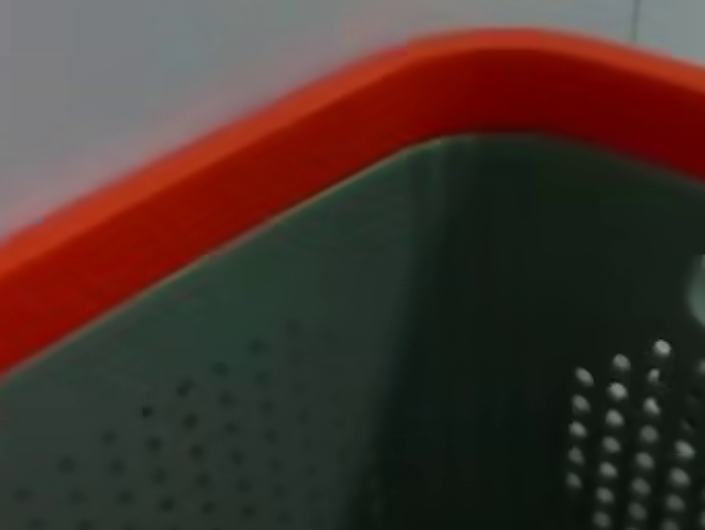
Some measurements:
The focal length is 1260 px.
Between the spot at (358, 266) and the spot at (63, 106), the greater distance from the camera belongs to the spot at (358, 266).
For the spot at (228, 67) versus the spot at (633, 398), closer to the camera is the spot at (228, 67).
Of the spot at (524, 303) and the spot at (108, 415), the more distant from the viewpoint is the spot at (524, 303).
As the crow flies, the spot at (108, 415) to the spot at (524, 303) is 11.4 centimeters.
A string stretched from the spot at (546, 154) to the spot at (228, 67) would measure 8.2 centimeters.
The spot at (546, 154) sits 30.4 centimeters from the camera.
